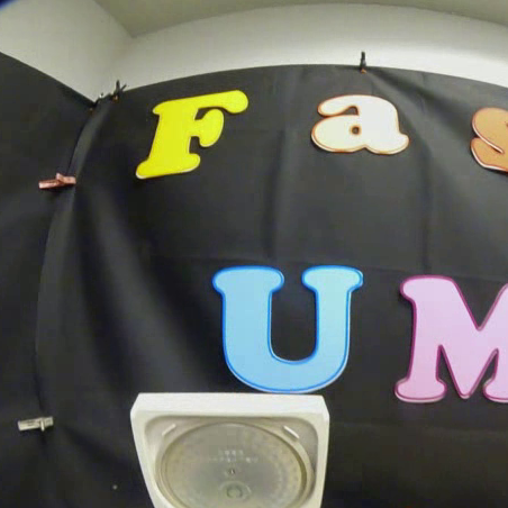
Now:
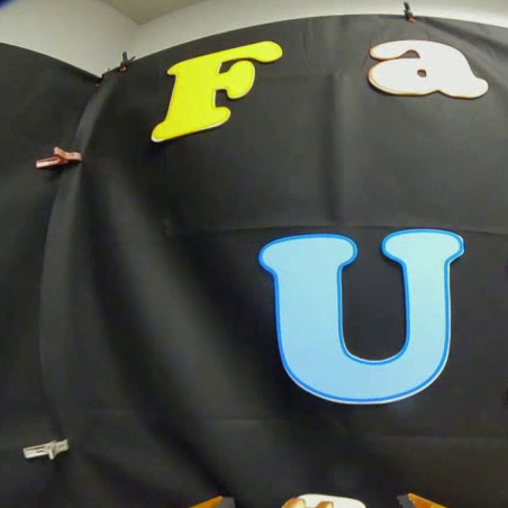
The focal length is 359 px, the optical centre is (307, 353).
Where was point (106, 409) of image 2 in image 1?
[86, 392]
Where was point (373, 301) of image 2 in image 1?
[294, 318]
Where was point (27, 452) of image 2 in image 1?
[21, 425]
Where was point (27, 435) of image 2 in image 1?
[20, 411]
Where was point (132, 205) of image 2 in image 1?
[117, 230]
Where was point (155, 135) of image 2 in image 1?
[139, 172]
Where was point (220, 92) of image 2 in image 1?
[194, 139]
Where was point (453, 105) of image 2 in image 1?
[375, 159]
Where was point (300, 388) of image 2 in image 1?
[238, 380]
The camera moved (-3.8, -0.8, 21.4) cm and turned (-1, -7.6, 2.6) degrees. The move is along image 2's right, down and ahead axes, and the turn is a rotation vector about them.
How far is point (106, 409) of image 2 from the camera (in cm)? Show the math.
In image 1: (86, 392)
Lens distortion: too large to triangulate
Estimated depth ~ 64.3 cm
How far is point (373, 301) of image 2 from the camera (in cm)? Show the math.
In image 1: (294, 318)
Lens distortion: too large to triangulate
Estimated depth ~ 55.4 cm
